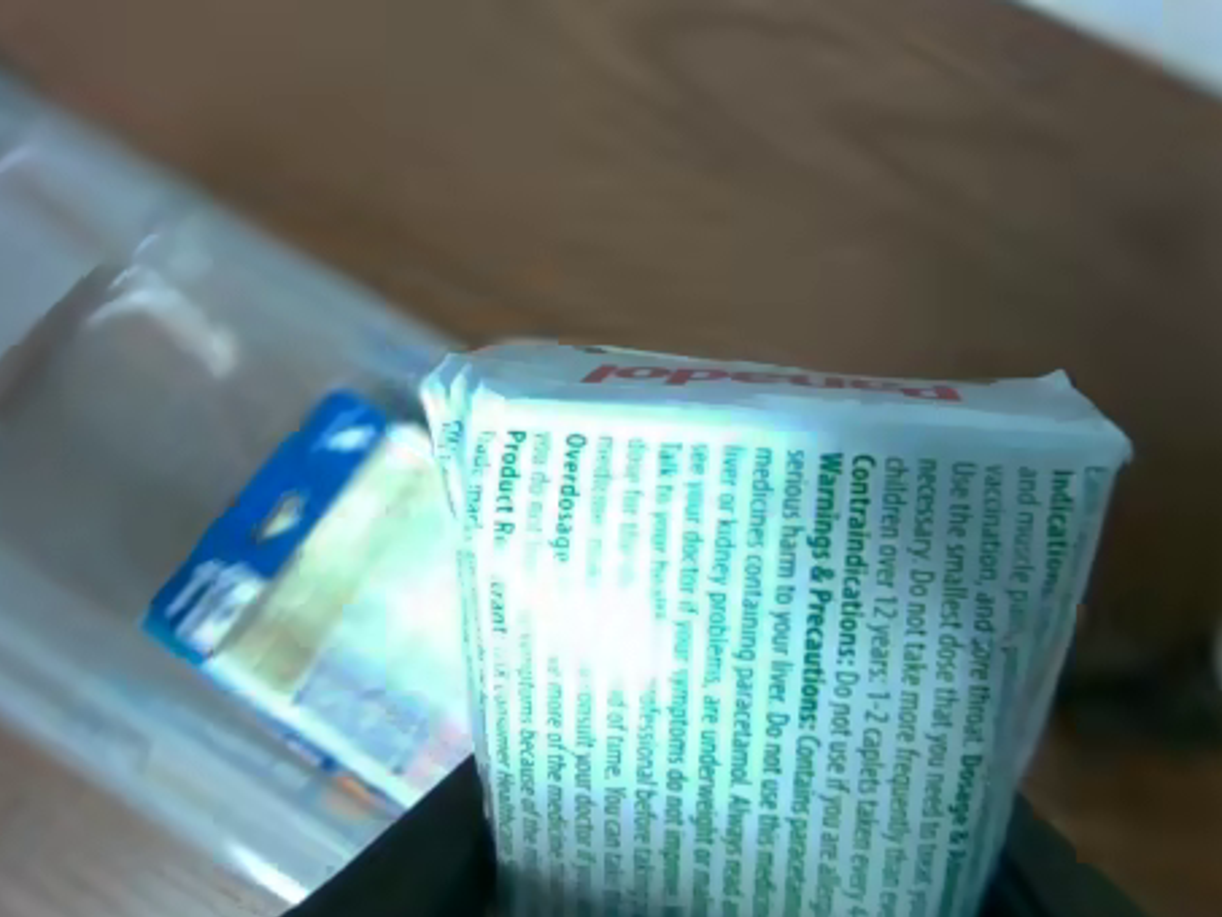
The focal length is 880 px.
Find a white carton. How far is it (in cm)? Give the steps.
Location: (775, 543)
Edges: (471, 656), (1062, 660)
Span in pixels = sqrt((1062 - 471)^2 + (660 - 656)^2) = 591 px
True span: about 4.5 cm
Distance from the camera = focal length * true span / span in pixels = 880 * 4.5 / 591 = 6.7 cm
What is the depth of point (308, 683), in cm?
27.4
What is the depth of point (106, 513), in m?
0.318
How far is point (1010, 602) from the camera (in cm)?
6.3
